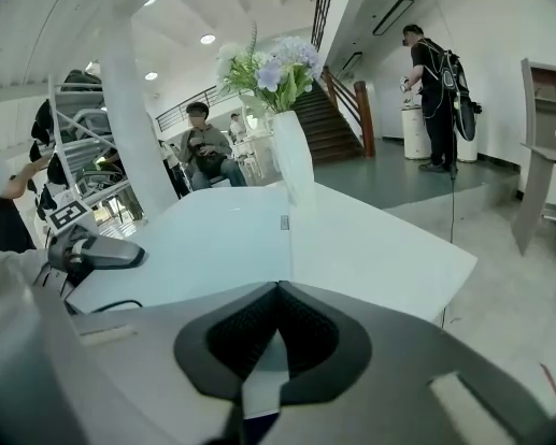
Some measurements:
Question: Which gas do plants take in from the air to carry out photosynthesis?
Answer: Carbon dioxide

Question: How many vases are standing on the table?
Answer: One

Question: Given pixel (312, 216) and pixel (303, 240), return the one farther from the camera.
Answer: pixel (312, 216)

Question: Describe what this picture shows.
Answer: A wrist or gripper camera looks across a pale table in a bright indoor space, with flowers, people, shelving and a staircase in view.

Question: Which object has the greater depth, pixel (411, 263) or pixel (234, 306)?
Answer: pixel (411, 263)

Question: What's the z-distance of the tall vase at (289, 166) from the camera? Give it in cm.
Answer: 34.2

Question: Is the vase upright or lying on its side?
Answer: Upright

